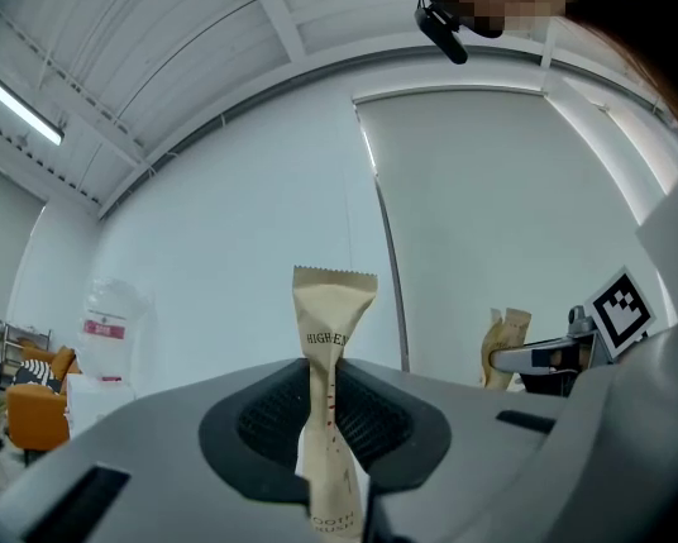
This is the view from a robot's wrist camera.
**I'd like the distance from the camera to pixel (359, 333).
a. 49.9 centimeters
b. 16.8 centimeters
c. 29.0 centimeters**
a

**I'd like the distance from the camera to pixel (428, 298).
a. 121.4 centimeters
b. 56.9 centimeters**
b

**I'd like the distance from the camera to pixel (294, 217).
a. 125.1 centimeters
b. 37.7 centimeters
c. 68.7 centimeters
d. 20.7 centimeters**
c

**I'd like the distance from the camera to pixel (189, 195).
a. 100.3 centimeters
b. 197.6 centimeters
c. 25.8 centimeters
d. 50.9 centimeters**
a

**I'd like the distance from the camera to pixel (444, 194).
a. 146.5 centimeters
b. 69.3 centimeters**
b

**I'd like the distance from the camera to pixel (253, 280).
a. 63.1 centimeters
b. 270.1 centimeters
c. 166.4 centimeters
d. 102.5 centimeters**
a

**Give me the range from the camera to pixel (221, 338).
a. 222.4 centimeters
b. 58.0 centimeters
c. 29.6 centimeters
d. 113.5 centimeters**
b

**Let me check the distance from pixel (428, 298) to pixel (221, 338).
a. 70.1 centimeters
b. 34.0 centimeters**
a

